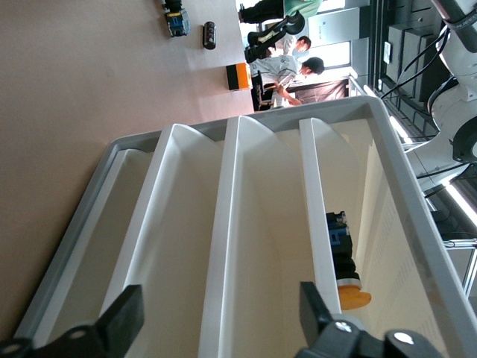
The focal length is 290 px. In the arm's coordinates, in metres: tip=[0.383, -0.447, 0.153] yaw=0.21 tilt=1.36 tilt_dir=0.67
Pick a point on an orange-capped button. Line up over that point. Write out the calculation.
Orange-capped button: pixel (346, 277)
Where the gripper would land: (0, 294)
Offset right in the picture ≈ 0.096 m
Offset up in the picture ≈ 0.009 m
Picture right, in the arm's axes = (cos(yaw), sin(yaw)) = (cos(0.21), sin(0.21)) = (0.978, 0.208)
Picture up, in the arm's axes = (-sin(yaw), cos(yaw)) = (-0.208, 0.978)
Move = offset right × picture right + offset up × picture up = 0.096 × (0.978, 0.208) + 0.009 × (-0.208, 0.978) = (0.092, 0.029) m
Target = tip + move = (0.383, -0.447) + (0.092, 0.029) = (0.475, -0.418) m
Length of the move = √(0.092² + 0.029²) = 0.096 m
Lined up before moving (within 0.02 m)? 0.096 ≥ 0.02, so no
